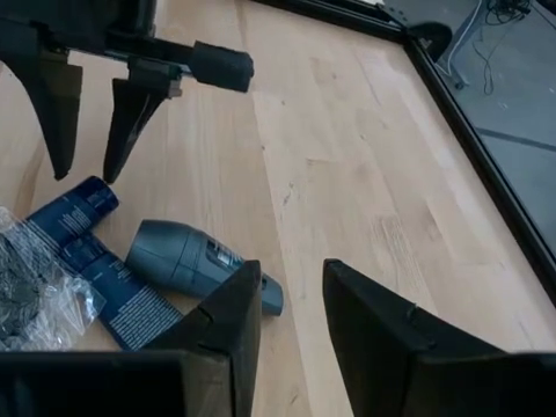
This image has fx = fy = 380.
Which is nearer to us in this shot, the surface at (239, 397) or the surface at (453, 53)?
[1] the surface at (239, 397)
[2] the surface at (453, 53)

1

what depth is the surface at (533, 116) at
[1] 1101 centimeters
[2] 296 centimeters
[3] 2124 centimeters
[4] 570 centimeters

2

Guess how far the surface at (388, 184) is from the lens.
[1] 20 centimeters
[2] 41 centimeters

2

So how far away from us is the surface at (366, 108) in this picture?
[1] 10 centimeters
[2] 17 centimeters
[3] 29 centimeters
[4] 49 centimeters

4

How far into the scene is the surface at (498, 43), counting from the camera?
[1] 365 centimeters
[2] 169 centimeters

1

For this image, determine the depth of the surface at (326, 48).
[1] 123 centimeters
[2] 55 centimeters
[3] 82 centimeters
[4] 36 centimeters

2

